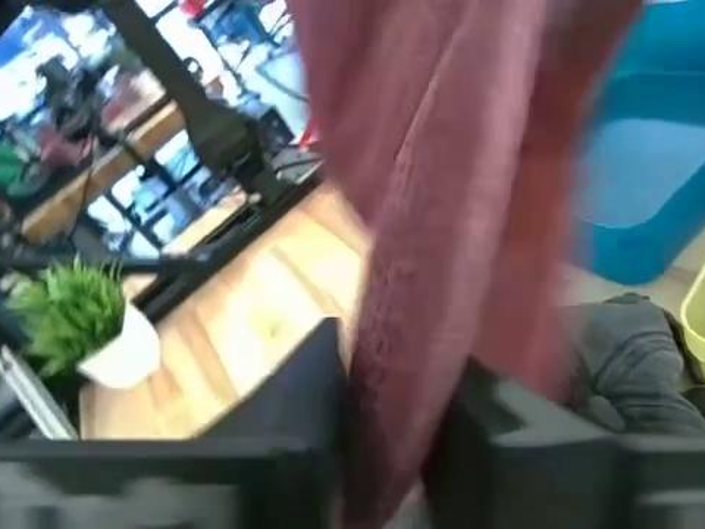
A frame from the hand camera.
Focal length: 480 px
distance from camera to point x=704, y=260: 32.2 centimeters.
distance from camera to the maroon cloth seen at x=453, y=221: 7.8 centimeters.
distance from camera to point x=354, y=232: 54.1 centimeters.
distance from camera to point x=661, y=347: 21.6 centimeters.
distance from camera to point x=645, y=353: 21.1 centimeters.
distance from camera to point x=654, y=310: 24.6 centimeters.
